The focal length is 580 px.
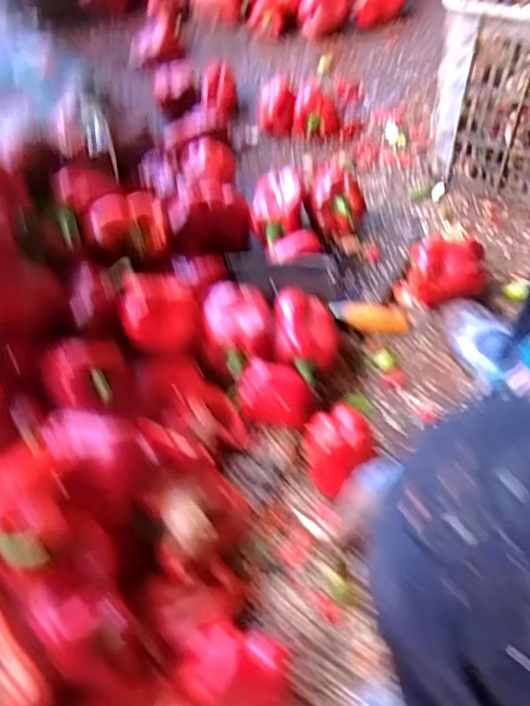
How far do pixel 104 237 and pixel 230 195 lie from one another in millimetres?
231

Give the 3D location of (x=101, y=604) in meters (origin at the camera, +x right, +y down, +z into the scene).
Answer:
(-0.142, 0.218, 0.504)

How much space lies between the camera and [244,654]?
547 mm

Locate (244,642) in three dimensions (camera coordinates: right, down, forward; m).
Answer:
(-0.020, 0.275, 0.559)

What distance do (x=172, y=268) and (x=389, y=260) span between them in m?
0.33

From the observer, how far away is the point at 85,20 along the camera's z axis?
1697 mm

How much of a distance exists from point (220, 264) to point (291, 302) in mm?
128

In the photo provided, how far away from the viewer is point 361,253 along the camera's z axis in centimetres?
90.5

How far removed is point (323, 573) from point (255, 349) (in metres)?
0.28

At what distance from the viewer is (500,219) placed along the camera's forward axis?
957mm

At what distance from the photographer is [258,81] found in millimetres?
1369

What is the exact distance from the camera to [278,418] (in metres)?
0.70

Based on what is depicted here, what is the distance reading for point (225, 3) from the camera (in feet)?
4.93

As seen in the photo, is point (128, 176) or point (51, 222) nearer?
point (51, 222)

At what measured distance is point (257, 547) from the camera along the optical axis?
26.10 inches

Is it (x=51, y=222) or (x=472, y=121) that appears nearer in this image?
(x=51, y=222)

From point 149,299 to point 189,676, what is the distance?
0.41m

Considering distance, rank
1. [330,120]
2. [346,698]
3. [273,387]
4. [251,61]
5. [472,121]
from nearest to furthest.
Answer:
[346,698], [273,387], [472,121], [330,120], [251,61]

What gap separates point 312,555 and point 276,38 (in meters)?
1.23

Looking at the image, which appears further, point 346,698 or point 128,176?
point 128,176

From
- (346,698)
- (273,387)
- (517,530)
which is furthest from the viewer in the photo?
(273,387)

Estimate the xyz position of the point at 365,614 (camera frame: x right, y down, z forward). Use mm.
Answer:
(105, 274, 622)

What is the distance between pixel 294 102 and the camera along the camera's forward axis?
113.2 centimetres
